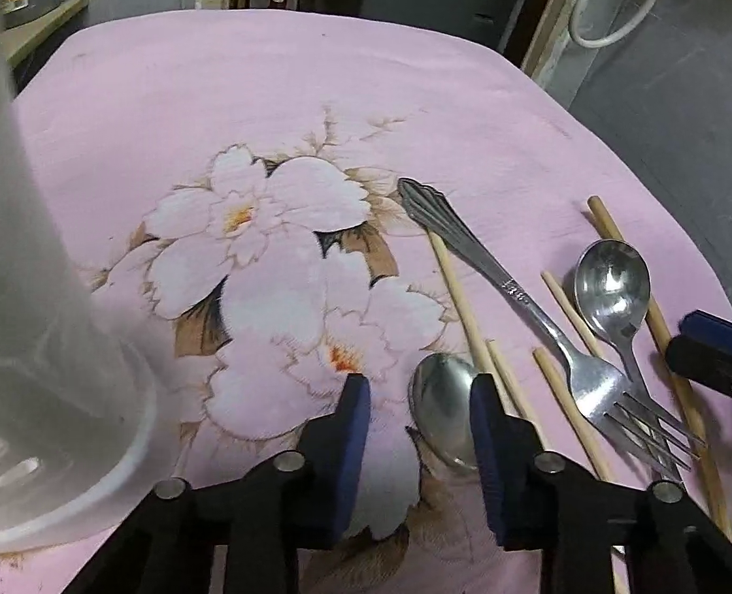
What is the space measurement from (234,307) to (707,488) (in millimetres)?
211

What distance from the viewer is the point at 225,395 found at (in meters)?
0.119

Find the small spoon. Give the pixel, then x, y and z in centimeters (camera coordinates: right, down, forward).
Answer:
(444, 412), at (2.4, 3.7, 12.2)

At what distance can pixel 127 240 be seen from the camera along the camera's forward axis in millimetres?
146

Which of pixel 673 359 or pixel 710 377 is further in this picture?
pixel 673 359

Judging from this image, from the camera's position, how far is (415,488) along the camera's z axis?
111 mm

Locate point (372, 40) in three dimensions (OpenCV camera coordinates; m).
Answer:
(0.000, -0.221, 0.296)

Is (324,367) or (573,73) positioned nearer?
(324,367)

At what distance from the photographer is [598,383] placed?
140 mm

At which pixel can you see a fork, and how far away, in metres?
(519, 301), 0.159 metres

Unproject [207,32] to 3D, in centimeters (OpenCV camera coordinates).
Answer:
(-13.9, -21.4, 26.0)

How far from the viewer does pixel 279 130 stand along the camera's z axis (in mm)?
200

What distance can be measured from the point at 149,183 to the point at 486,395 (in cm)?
17.0

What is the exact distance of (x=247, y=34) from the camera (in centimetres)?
26.3

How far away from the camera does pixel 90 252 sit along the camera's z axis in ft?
0.458

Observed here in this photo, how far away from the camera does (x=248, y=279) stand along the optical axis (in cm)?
14.4

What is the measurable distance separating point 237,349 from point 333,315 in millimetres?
36

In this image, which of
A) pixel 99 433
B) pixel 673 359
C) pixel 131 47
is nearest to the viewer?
pixel 99 433

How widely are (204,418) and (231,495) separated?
45mm
